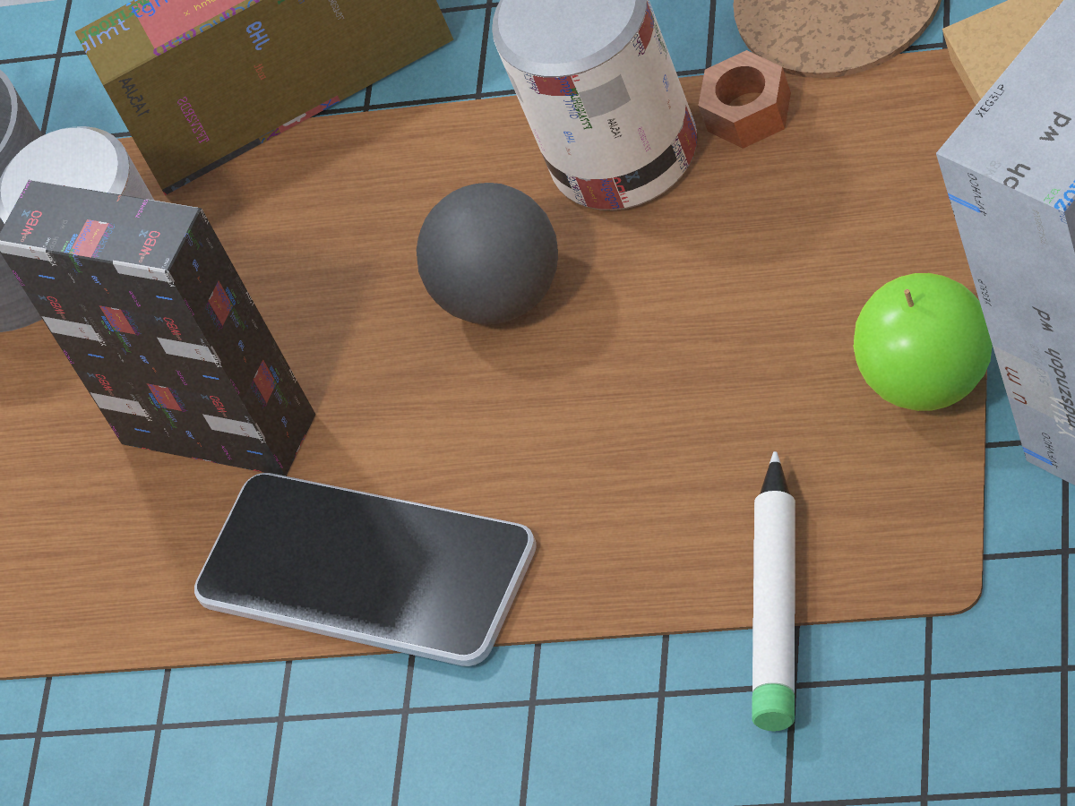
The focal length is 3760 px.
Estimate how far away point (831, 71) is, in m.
1.82
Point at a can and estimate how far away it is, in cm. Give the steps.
Position in the image: (598, 97)
Edge pixels: (527, 118), (671, 64)
Span in pixels = √((671 - 527)² + (118 - 64)²) = 154 px
Actual span ≈ 7.2 cm
Distance from the camera = focal length · actual span / span in pixels = 3760 · 7.2 / 154 = 175.8 cm
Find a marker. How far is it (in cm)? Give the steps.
Position in the image: (774, 603)
Edge pixels: (753, 590), (793, 591)
Span in pixels = √((793 - 753)² + (591 - 590)²) = 40 px
Actual span ≈ 1.8 cm
Distance from the camera = focal length · actual span / span in pixels = 3760 · 1.8 / 40 = 169.2 cm
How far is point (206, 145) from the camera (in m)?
1.88
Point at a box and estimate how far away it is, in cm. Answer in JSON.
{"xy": [157, 325], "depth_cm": 168.7}
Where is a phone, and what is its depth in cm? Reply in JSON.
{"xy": [366, 568], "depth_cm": 171.6}
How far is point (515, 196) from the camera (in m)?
1.75
